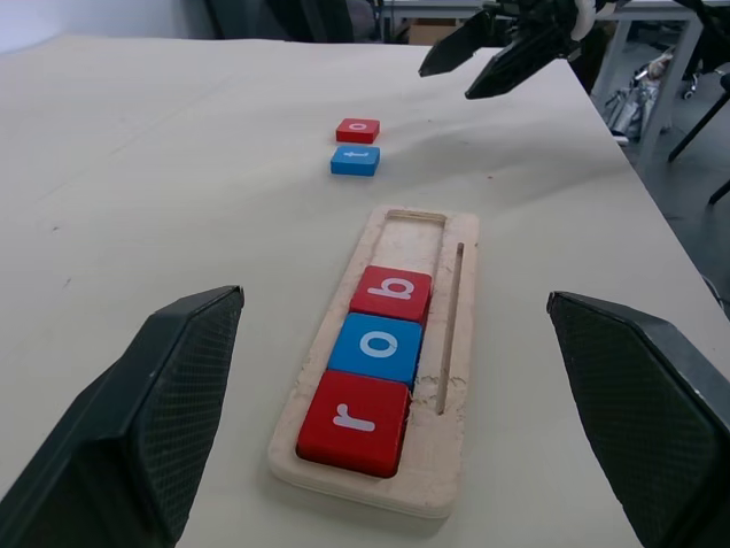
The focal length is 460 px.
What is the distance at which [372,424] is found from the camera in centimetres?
15.3

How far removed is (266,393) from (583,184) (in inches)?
10.54

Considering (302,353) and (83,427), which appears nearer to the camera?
(83,427)

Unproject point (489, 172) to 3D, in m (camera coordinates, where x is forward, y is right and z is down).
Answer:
(0.342, 0.094, -0.076)

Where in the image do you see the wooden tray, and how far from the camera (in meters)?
(450, 481), 0.143 meters

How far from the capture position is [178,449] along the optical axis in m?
0.068

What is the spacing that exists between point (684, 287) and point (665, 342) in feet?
0.670

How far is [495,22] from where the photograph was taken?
347mm

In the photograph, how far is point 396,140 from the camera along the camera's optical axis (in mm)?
389

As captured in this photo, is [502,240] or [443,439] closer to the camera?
[443,439]

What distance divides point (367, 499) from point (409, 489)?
0.044 ft

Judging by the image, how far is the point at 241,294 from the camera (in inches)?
4.22

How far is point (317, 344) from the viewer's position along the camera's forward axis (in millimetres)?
191

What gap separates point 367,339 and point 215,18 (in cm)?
113.7

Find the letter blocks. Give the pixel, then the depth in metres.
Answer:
(377, 349), 0.180 metres

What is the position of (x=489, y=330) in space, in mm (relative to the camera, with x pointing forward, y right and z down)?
(215, 59, 27)

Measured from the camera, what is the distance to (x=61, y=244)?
0.270 meters

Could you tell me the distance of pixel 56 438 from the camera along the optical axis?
0.057 meters

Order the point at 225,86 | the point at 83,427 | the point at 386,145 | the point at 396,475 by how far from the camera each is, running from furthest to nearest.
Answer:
the point at 225,86
the point at 386,145
the point at 396,475
the point at 83,427
